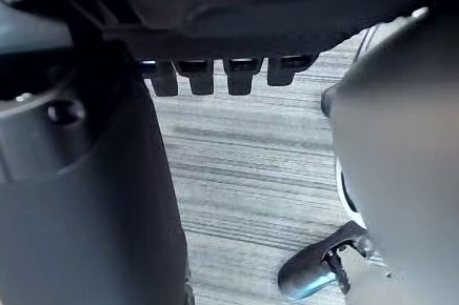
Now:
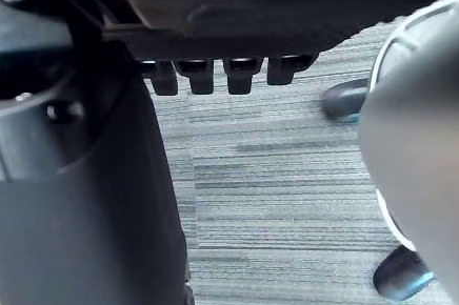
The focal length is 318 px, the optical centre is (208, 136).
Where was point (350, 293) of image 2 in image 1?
[253, 285]
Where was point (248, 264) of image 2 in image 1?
hidden
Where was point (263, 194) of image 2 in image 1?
[191, 177]
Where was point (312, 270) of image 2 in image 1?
[223, 258]
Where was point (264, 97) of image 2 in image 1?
hidden
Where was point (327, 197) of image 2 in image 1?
[250, 190]
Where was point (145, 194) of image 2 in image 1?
on the gripper
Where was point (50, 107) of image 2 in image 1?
on the gripper
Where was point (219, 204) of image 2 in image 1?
hidden
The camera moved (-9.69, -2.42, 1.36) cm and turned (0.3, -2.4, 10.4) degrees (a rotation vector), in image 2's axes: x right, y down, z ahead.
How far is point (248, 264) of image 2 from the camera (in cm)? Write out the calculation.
Match in image 1: hidden, so can't triangulate
Depth ≈ 61.6 cm
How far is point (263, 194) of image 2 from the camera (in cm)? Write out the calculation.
Match in image 1: (191, 177)
Lens distortion: small
With the camera's turn undone = (191, 177) rotated by (-0.3, 2.4, -10.4) degrees = (212, 180)
Shift in x = 212 - 263 = -51 px
Pixels from centre = 212 - 208 = 4 px
Depth = (focal length · move right - pixels from centre · move ahead) / shift = (318 · (-9.69) - 4 · 1.36) / (-51) = (-3081.42 - 5.44) / (-51) = -3086.86 / (-51) = 60.5 cm
